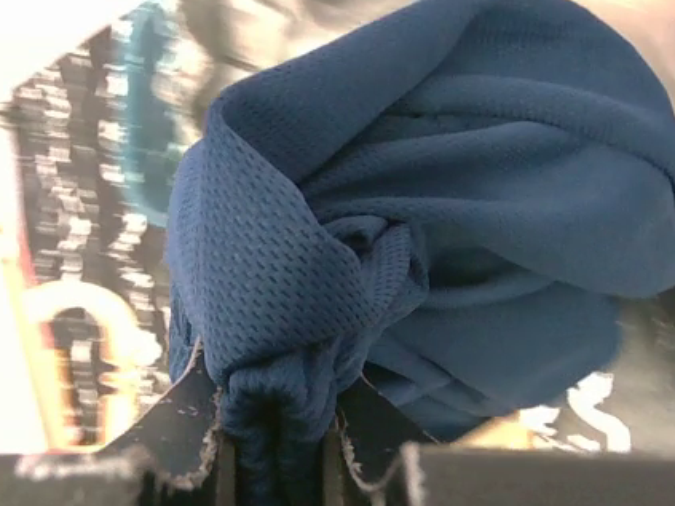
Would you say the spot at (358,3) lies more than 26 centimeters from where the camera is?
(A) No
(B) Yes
B
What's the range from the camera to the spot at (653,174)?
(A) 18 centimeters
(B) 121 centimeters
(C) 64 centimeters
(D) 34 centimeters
A
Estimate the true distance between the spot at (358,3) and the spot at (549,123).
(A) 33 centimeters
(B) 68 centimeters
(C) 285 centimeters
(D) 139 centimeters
A
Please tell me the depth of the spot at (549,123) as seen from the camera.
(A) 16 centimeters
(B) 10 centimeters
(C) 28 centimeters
A
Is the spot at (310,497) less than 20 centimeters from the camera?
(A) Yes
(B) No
A
